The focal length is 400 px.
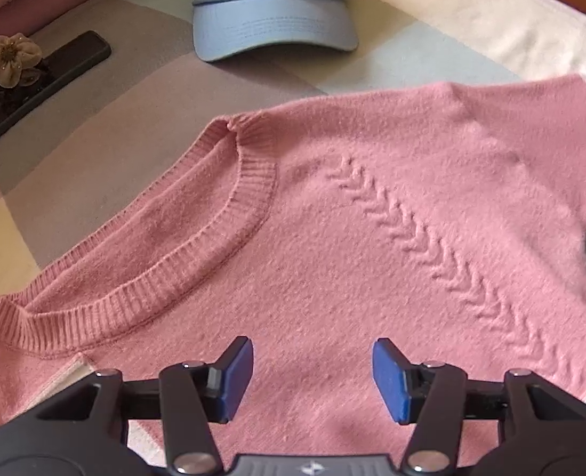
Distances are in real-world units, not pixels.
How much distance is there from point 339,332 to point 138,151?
192 mm

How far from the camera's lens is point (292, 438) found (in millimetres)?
173

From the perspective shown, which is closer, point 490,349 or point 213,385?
point 213,385

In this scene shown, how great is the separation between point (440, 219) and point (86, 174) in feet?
0.807

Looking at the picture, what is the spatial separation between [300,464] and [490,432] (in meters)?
0.150

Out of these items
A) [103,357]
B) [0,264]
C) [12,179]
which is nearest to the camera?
[103,357]

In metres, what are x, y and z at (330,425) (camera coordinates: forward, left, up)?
(0.175, -0.017, -0.090)

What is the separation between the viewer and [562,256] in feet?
0.657

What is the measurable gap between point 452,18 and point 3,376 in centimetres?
51.7

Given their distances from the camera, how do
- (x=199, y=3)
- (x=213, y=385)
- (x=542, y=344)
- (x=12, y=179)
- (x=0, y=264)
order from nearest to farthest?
(x=213, y=385) → (x=542, y=344) → (x=0, y=264) → (x=12, y=179) → (x=199, y=3)

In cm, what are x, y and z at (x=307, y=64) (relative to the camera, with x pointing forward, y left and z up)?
(31.8, -1.2, 14.9)

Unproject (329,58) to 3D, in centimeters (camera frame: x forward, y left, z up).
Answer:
(32.4, -3.1, 15.8)

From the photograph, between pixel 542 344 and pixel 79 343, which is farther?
pixel 79 343

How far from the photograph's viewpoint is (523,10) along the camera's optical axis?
395 mm

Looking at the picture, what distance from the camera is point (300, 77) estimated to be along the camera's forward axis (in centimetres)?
31.0

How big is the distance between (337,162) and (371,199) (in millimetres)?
36

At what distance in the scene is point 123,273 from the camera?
0.714 feet

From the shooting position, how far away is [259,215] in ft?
0.764

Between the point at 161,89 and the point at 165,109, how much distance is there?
1.14 inches

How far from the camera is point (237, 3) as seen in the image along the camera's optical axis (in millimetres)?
323

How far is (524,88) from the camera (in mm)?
301

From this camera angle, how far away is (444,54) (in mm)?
334
